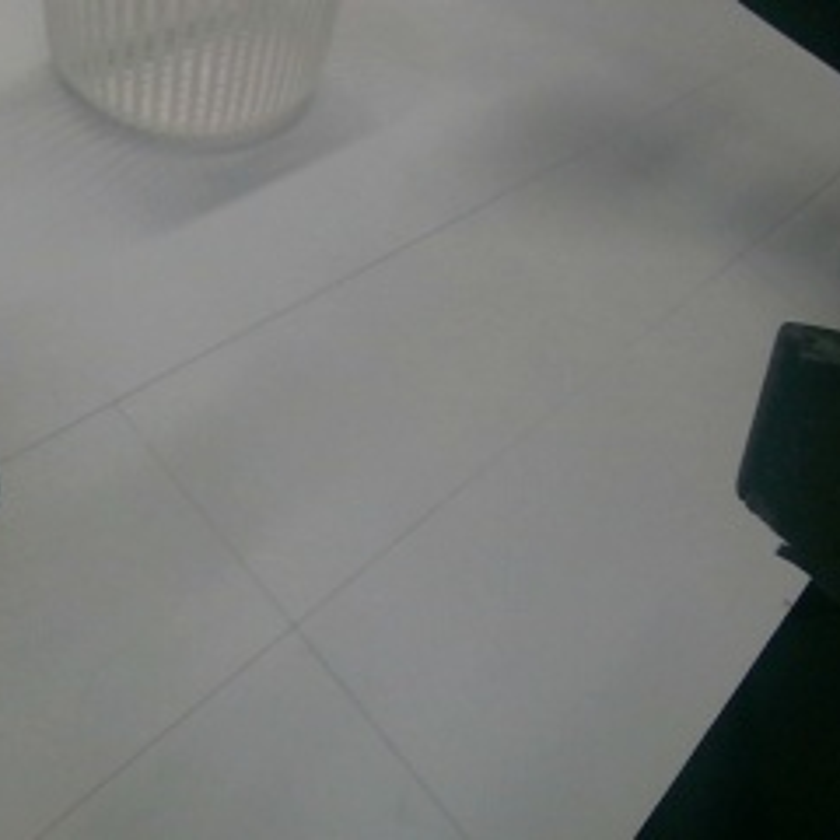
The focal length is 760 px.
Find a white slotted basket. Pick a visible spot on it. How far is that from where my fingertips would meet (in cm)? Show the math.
Where the fingertips would meet: pixel (352, 387), depth: about 10.8 cm
White slotted basket: pixel (197, 68), depth: about 28.7 cm
Forward = object depth - fingertip depth = 28.7 - 10.8 = 17.9 cm
Right of the fingertips: about -5.1 cm
Down from the fingertips: about -12.9 cm
Total distance = sqrt(forward^2 + right^2 + down^2) = sqrt(17.9^2 + (-5.1)^2 + (-12.9)^2) = 22.6 cm
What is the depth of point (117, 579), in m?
0.219
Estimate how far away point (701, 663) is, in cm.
25.3
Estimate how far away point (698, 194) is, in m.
0.398
